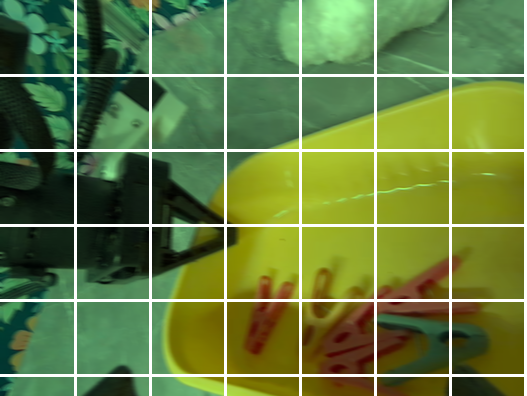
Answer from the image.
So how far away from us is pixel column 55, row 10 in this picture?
0.656 m
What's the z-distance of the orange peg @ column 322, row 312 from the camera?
0.264 m
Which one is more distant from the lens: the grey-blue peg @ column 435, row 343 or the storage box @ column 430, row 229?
the storage box
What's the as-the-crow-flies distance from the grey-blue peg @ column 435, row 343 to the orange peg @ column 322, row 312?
0.089 m
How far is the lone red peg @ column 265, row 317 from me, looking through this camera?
0.283 m
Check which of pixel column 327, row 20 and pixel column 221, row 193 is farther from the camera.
pixel column 221, row 193
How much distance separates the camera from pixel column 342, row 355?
0.235 m
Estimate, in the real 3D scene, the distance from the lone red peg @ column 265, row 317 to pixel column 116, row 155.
0.172 m
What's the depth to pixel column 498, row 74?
0.265 m
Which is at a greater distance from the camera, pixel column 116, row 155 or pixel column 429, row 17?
pixel column 429, row 17
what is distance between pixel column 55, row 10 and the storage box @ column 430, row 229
0.770 m
